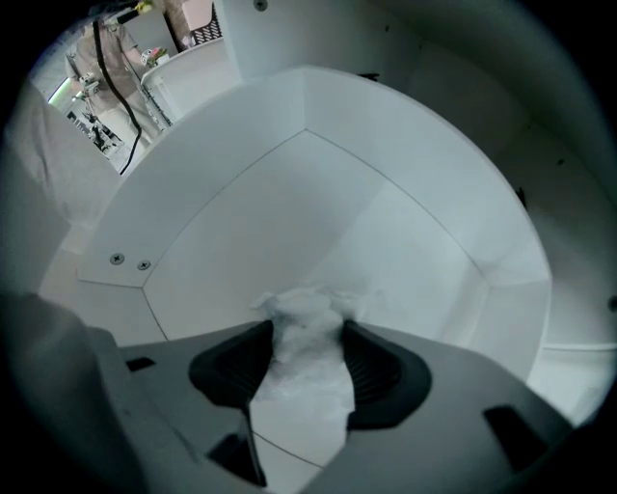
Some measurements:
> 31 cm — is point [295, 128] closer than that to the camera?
yes
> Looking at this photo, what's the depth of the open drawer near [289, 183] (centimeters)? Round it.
Around 13 cm.
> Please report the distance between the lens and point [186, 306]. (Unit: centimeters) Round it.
Its depth is about 11 cm.
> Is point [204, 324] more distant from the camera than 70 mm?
yes
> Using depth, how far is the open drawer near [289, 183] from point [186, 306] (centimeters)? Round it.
Roughly 16 cm.
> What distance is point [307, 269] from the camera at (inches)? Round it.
The depth is 5 in.
